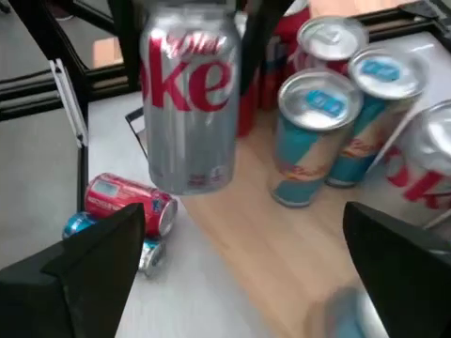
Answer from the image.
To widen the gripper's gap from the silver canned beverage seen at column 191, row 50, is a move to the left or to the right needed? Right.
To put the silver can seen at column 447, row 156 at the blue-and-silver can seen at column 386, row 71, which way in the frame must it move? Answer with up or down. Up.
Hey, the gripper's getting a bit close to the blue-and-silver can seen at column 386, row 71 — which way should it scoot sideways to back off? Left.
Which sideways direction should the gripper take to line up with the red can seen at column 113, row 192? Left.
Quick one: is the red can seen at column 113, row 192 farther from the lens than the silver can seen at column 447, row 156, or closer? Farther.
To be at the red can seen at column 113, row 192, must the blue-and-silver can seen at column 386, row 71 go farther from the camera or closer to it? Farther.
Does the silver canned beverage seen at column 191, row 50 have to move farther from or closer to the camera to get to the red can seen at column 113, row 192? Farther.
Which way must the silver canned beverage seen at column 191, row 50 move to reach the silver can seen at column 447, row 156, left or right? Right.
